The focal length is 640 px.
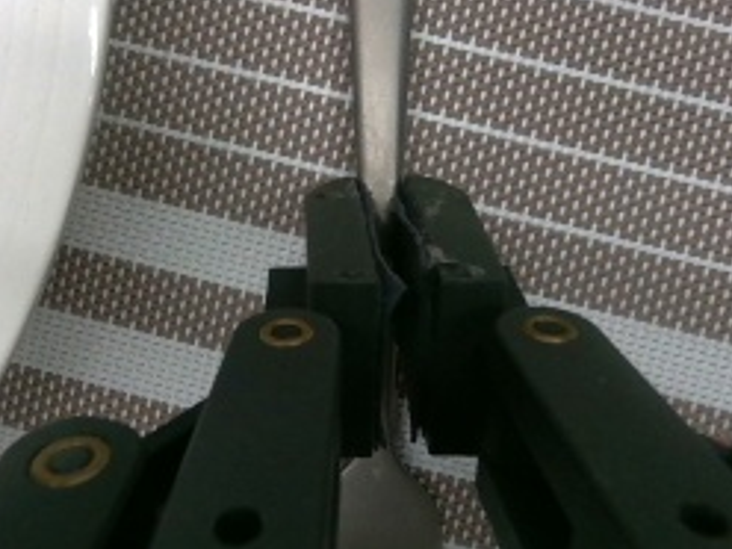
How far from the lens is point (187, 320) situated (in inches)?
4.36

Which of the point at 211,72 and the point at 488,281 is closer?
the point at 488,281

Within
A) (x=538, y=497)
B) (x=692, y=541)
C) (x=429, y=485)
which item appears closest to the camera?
(x=692, y=541)

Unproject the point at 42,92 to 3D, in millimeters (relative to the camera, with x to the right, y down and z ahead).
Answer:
(-39, -22, 74)

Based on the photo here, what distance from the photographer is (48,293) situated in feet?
0.363

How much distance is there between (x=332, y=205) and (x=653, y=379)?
0.064 m

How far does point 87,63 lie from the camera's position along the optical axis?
72 mm

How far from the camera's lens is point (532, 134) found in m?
0.109

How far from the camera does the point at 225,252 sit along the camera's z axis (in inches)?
4.33

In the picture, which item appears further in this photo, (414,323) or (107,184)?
(107,184)

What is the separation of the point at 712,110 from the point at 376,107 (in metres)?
0.056

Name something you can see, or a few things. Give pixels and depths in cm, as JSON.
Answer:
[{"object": "metal fork", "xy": [382, 45], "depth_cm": 10.5}]

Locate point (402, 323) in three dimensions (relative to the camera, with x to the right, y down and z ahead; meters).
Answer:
(0.005, 0.006, 0.087)

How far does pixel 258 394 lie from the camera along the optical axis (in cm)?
6.3

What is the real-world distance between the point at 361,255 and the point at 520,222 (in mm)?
41

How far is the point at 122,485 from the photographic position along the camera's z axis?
55 millimetres

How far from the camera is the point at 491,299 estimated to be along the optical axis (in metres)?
0.076

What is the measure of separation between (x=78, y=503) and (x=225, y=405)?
0.015 m
